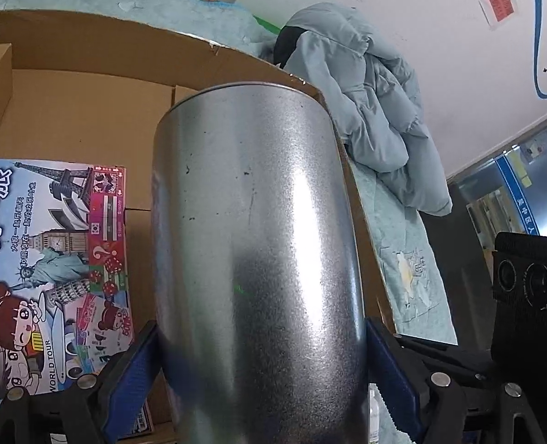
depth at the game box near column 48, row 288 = 12.6 centimetres.
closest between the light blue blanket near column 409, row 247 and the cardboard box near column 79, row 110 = The cardboard box.
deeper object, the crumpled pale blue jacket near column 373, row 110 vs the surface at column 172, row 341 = The crumpled pale blue jacket near column 373, row 110.
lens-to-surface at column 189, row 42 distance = 25.2 centimetres.
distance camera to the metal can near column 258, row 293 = 8.0 centimetres.
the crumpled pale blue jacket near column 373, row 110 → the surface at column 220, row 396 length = 48.8 centimetres.
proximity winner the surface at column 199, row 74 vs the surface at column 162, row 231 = The surface at column 162, row 231.
